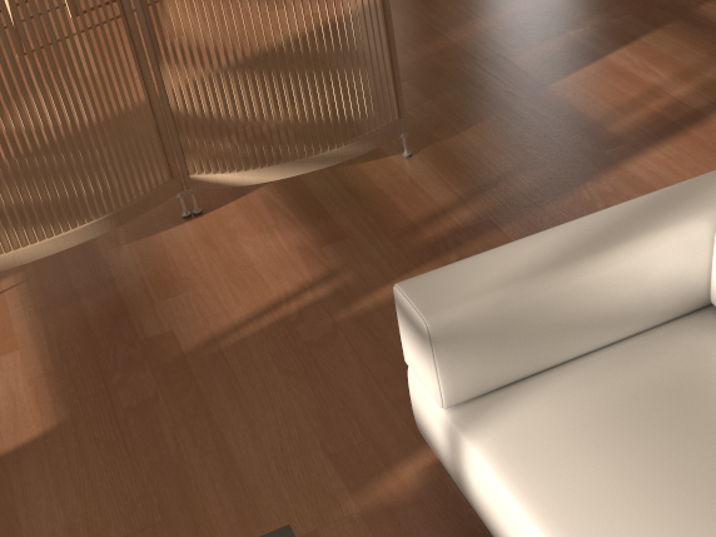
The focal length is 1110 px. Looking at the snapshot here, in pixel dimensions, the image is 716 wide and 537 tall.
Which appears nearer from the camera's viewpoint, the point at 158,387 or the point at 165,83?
the point at 158,387

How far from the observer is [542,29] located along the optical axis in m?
4.51

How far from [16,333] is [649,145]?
80.4 inches

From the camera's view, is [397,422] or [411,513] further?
[397,422]

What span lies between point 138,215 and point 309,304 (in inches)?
27.6

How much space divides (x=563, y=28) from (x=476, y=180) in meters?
1.23

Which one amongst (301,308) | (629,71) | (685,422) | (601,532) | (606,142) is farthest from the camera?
(629,71)

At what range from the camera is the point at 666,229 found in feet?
7.06

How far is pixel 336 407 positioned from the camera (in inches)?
108

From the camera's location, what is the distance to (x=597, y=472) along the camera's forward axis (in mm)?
1882

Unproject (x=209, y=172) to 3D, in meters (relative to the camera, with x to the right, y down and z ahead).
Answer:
(-0.47, -0.30, 3.57)

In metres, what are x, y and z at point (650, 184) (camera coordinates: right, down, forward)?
(0.90, -0.26, 3.40)

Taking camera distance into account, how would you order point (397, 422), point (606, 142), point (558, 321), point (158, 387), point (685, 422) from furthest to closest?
point (606, 142), point (158, 387), point (397, 422), point (558, 321), point (685, 422)

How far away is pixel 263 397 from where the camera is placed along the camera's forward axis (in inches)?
111

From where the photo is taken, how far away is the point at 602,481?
6.11 feet

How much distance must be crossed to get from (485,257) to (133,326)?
137cm

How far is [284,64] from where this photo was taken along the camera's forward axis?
459 cm

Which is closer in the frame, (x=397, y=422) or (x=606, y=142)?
(x=397, y=422)

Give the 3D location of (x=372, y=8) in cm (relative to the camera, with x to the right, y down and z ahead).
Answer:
(7, -114, 497)

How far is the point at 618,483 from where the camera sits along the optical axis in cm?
185

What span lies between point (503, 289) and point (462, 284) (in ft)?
0.26

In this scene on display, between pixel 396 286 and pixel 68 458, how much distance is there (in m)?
1.08

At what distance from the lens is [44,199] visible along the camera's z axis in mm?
3315
